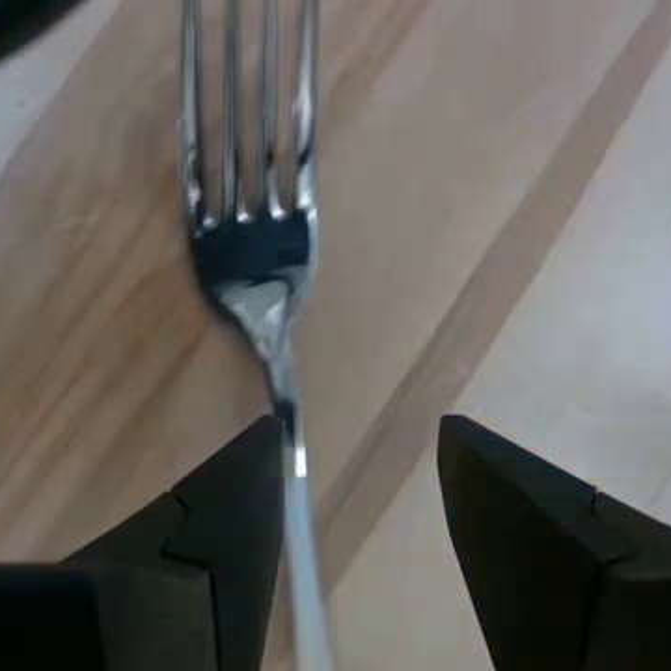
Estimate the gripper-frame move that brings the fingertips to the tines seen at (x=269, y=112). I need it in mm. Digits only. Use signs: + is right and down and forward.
[-19, -57, 37]
